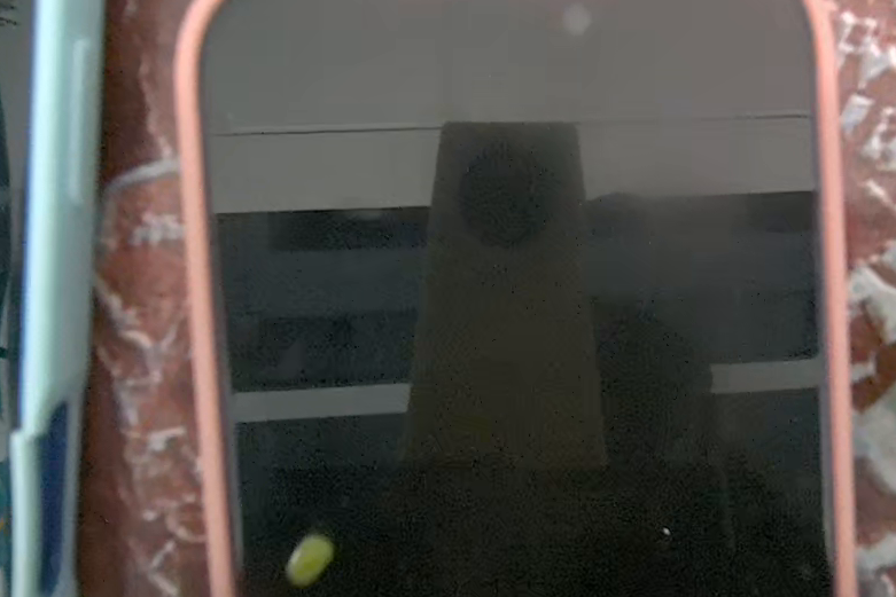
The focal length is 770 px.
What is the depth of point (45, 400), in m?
0.087
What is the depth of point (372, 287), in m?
0.091
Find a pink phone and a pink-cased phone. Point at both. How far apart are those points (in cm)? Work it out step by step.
Pink phone: at (511, 133), depth ≈ 9.1 cm
Pink-cased phone: at (212, 419), depth ≈ 9.2 cm
Difference in the image plane ≈ 4.8 cm
Depth difference = 9.2 − 9.1 = 0.1 cm
Distance = √(difference in the image plane² + depth difference²) = √(4.8² + 0.1²) = 4.8 cm
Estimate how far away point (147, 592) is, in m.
0.098
